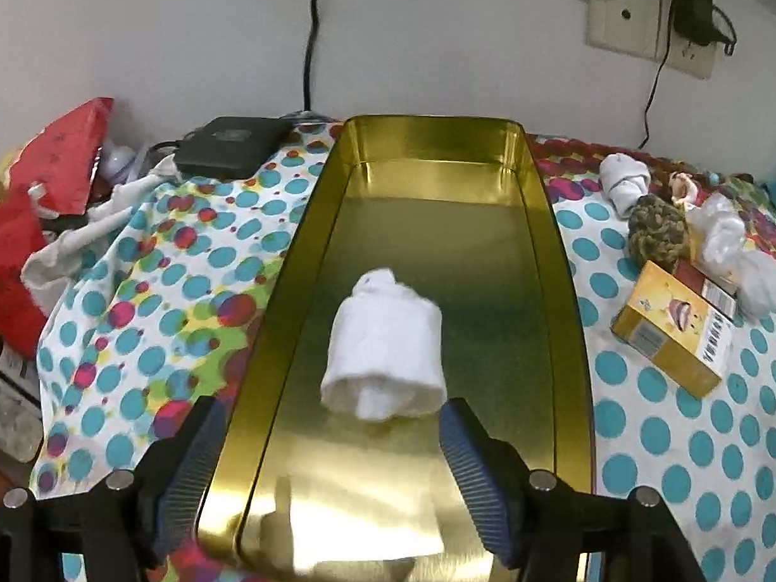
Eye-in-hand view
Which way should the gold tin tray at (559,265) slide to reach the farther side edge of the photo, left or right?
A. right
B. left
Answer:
B
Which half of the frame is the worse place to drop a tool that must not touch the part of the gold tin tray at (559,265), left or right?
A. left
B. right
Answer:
B
